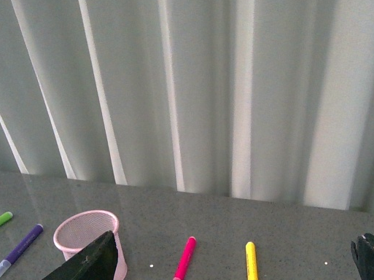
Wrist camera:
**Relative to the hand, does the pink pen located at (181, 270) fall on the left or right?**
left

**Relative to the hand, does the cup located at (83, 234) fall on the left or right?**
left

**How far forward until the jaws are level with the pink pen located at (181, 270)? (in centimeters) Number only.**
25.5

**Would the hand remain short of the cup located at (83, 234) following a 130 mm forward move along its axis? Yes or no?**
yes

